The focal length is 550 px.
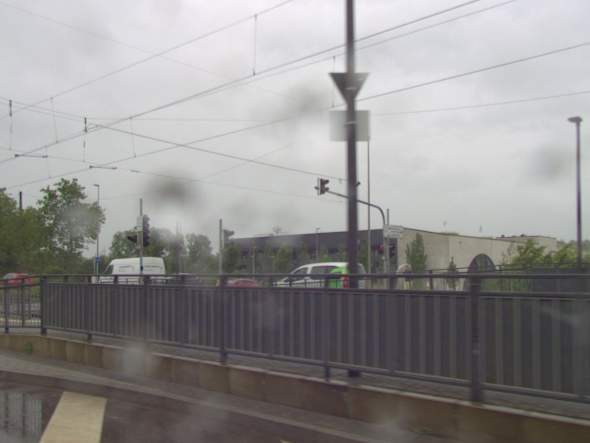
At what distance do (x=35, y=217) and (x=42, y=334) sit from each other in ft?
214

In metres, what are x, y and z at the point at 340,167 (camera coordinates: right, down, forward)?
(0.42, -0.48, 5.16)

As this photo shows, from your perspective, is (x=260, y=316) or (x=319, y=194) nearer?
(x=260, y=316)

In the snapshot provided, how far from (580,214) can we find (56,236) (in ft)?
175

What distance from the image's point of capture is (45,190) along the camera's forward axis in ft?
189

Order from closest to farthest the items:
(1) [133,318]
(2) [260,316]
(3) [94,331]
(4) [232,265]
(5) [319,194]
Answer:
(2) [260,316]
(1) [133,318]
(3) [94,331]
(5) [319,194]
(4) [232,265]

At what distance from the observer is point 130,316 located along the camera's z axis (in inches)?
279

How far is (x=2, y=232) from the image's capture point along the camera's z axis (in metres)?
74.0

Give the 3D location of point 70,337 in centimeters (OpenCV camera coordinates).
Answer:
(-352, 175, 826)

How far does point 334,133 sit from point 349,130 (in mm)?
152

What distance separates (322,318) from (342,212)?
3.24ft

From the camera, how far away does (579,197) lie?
1453cm

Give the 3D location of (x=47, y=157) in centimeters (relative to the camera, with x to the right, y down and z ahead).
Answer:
(-971, -244, 2105)

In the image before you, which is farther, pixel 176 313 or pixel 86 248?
pixel 86 248

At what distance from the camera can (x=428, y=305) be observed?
46.6 ft

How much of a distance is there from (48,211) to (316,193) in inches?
1617

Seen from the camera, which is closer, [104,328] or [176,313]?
[176,313]

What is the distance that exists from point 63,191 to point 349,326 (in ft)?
193

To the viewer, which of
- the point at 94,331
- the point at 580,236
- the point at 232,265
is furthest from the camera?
the point at 232,265

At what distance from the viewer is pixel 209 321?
20.1 ft

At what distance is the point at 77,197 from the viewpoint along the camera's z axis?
2290 inches

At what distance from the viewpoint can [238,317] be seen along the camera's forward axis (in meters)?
5.78

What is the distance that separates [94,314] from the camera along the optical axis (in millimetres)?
7618
